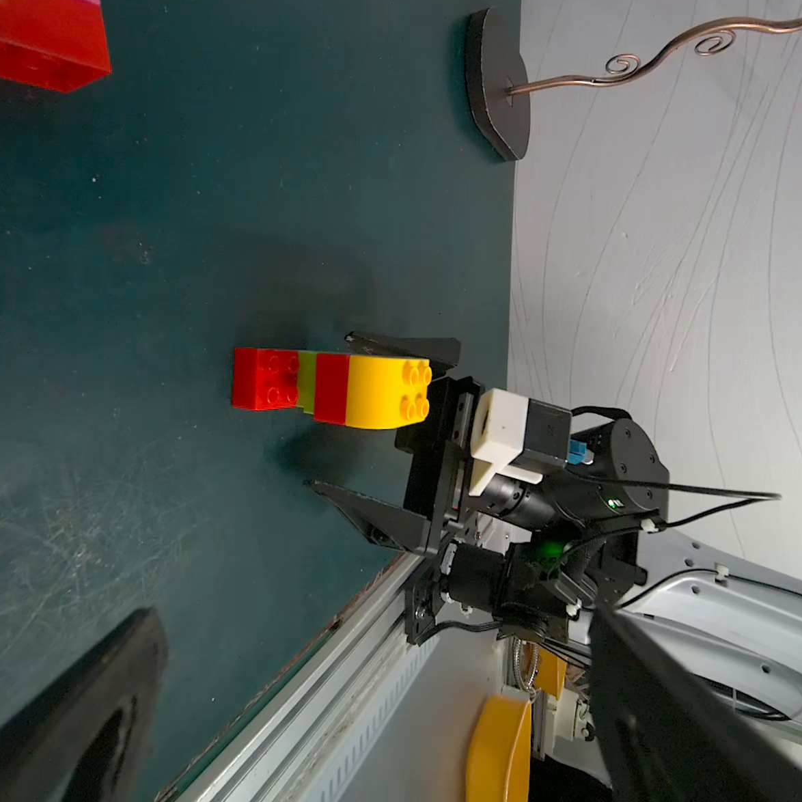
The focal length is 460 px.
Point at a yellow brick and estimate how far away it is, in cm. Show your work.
Position in the image: (385, 382)
Edge pixels: (386, 428), (390, 358)
Span in pixels = sqrt((390 - 386)**2 + (428 - 358)**2) = 70 px
Physical span ~ 3.1 cm
Depth = focal length * physical span / span in pixels = 460 * 3.1 / 70 = 20.4 cm
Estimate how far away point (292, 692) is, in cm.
31.4
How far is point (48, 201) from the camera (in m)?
0.169
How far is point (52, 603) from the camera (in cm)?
18.1
